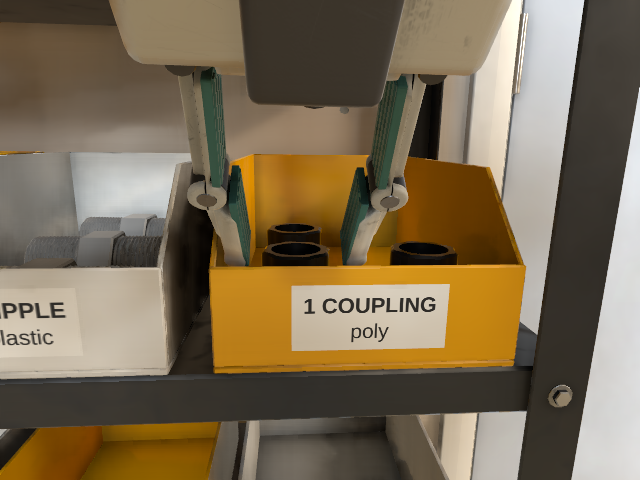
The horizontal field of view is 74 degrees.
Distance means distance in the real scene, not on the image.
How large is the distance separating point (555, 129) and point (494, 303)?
41.3 centimetres

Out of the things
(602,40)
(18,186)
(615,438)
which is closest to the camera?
(602,40)

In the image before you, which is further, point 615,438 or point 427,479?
point 615,438

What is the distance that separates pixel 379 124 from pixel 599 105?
11.9 centimetres

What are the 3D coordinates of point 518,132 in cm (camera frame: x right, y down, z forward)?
(25.3, -13.7, 54.2)

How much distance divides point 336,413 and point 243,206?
12.8 cm

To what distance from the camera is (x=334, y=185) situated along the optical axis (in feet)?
1.574

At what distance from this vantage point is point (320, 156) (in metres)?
0.471

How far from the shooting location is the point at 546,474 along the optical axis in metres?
0.256

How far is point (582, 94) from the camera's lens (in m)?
0.206

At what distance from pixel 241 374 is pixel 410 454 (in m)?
0.292

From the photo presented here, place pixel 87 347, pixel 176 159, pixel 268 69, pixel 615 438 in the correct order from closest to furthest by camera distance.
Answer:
pixel 268 69 < pixel 87 347 < pixel 176 159 < pixel 615 438

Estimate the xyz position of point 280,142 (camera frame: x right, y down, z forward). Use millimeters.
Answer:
(-49, -120, 521)

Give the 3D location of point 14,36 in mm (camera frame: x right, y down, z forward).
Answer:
(-341, -227, 474)

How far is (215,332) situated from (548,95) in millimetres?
516

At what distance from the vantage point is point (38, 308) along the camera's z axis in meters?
0.215

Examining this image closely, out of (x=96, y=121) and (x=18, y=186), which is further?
(x=96, y=121)

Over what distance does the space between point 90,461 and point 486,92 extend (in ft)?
2.104

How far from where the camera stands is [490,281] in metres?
0.230

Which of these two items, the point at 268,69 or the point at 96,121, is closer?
the point at 268,69

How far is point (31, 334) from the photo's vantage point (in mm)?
218

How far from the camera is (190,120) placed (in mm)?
158

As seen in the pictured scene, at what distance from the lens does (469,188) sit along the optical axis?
29.6cm
